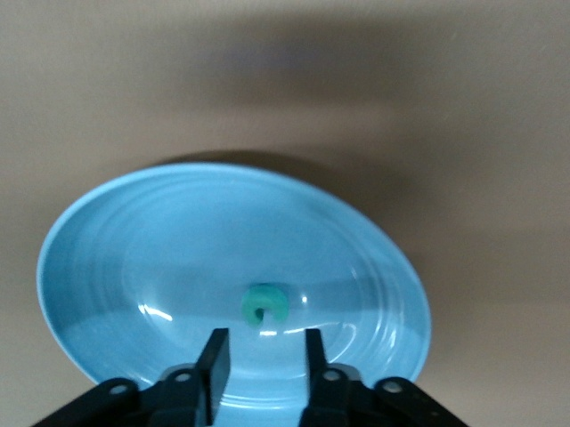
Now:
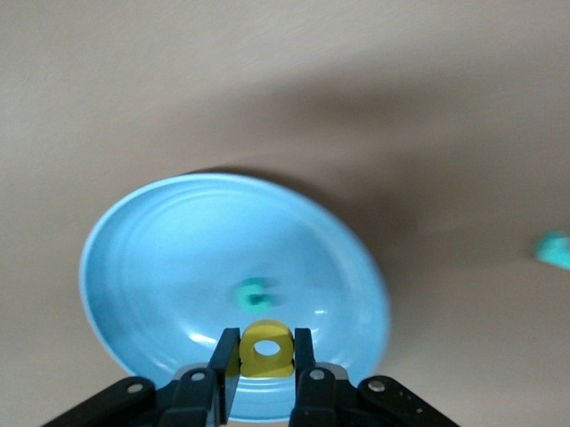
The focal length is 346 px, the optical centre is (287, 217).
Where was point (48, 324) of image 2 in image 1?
out of view
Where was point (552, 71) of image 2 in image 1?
out of view
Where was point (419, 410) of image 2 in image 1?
on the gripper
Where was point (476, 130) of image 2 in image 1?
out of view
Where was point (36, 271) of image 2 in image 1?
out of view
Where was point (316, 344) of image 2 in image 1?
[330, 355]
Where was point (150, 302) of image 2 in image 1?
[130, 307]
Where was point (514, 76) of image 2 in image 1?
out of view
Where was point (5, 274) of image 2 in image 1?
out of view
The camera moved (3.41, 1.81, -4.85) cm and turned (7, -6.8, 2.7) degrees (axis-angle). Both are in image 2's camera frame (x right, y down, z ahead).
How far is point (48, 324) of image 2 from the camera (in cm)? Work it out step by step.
Match in image 1: out of view, so can't triangulate
Estimated depth ~ 27.8 cm
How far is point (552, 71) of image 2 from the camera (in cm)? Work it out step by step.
Match in image 1: out of view, so can't triangulate
Estimated depth ~ 16.5 cm
